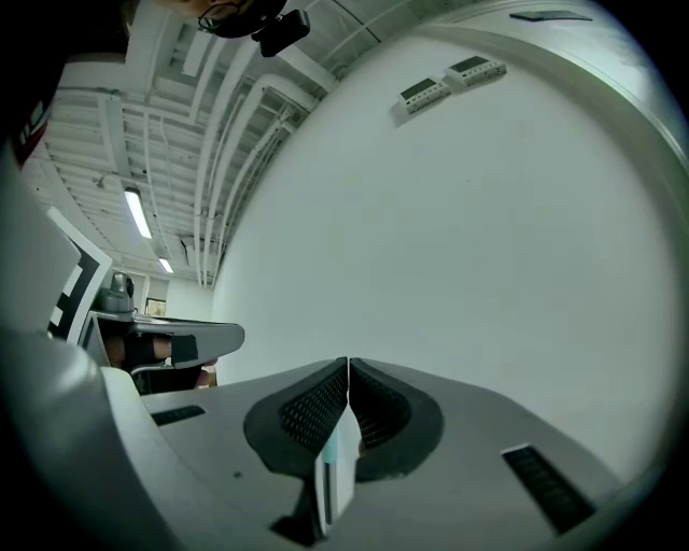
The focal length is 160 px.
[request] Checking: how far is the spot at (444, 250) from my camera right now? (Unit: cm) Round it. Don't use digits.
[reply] fifteen centimetres
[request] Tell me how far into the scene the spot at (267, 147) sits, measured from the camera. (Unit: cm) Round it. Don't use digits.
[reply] one hundred seven centimetres
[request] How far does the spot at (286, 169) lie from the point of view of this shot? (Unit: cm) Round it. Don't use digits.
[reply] sixty-four centimetres
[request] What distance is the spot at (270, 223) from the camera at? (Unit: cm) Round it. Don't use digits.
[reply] fifty-eight centimetres
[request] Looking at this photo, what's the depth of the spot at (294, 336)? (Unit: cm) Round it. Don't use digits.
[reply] thirty centimetres
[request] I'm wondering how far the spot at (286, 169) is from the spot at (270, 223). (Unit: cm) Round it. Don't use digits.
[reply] twenty-eight centimetres
